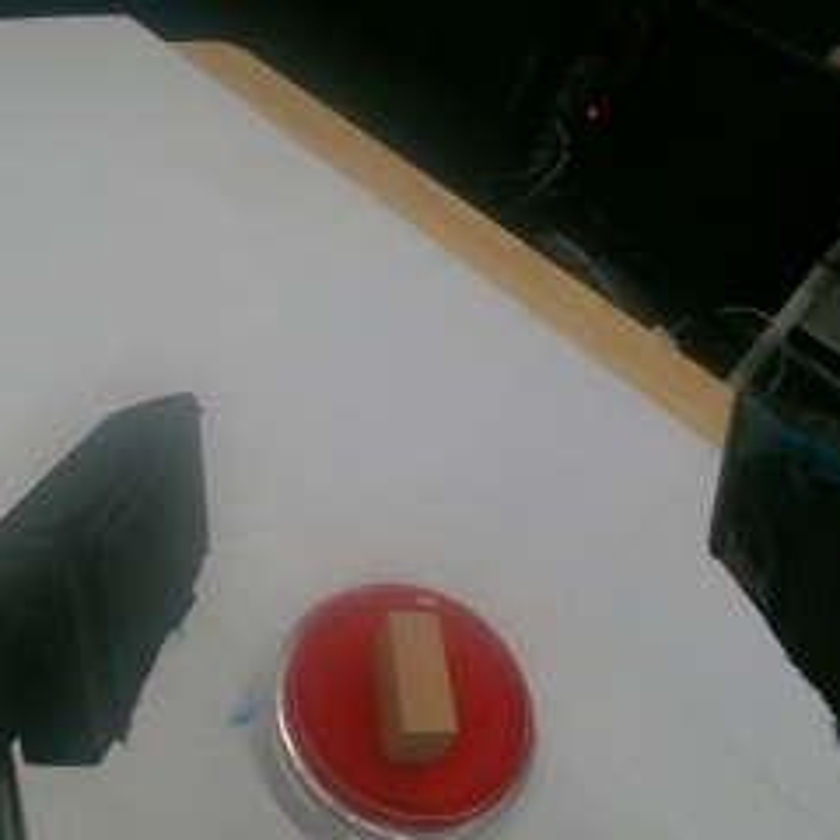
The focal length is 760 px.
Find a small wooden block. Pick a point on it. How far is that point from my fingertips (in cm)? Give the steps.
Where the fingertips would meet: pixel (461, 463), depth ~ 11.2 cm
Small wooden block: pixel (414, 687), depth ~ 20.3 cm
Forward = object depth - fingertip depth = 20.3 - 11.2 = 9.1 cm
Right of the fingertips ~ -0.5 cm
Down from the fingertips ~ 6.5 cm
Distance = sqrt(forward**2 + right**2 + down**2) = sqrt(9.1**2 + (-0.5)**2 + 6.5**2) = 11.2 cm
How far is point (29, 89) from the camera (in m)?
0.443
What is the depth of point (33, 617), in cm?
6.4
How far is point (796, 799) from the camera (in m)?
0.255
